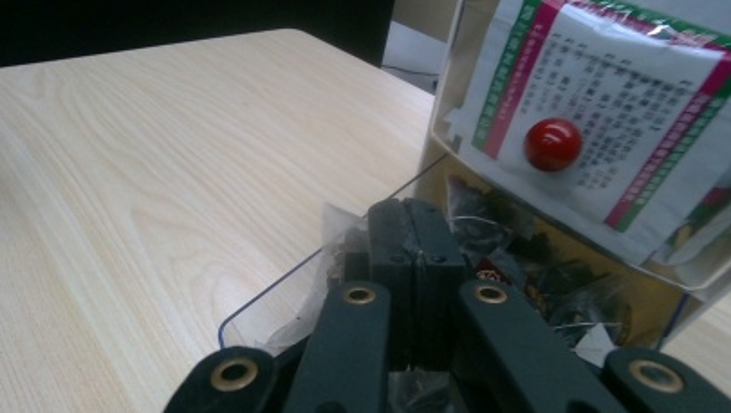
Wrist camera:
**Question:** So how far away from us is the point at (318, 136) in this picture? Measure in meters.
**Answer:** Approximately 0.369 meters.

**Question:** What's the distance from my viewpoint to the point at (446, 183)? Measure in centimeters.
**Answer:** Approximately 20.1 centimeters.

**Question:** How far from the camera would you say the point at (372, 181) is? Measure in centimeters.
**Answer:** Approximately 32.9 centimeters.

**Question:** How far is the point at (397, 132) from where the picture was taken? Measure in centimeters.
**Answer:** Approximately 39.6 centimeters.

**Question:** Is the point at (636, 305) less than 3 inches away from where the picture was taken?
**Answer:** No.

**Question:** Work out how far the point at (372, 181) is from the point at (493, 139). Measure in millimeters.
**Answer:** Approximately 183 millimeters.

